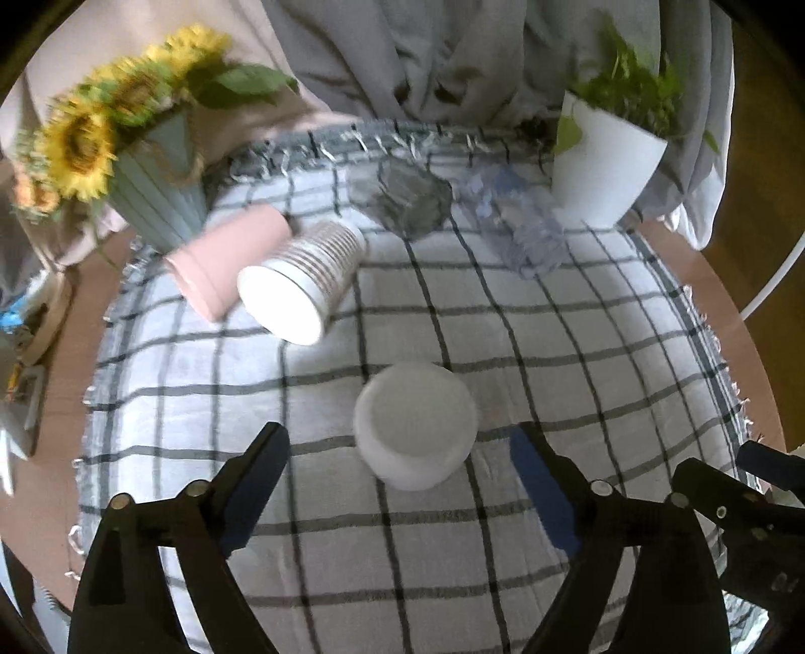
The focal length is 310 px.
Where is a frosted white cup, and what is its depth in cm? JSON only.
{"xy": [415, 412], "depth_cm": 14.3}
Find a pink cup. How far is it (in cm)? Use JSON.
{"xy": [205, 268], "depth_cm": 20.0}
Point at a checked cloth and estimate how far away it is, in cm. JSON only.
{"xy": [602, 350], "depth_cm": 22.9}
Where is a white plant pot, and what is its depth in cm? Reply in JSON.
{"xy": [599, 178], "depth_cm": 26.5}
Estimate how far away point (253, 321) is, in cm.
24.3
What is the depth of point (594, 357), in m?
0.23
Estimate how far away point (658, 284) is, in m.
0.27
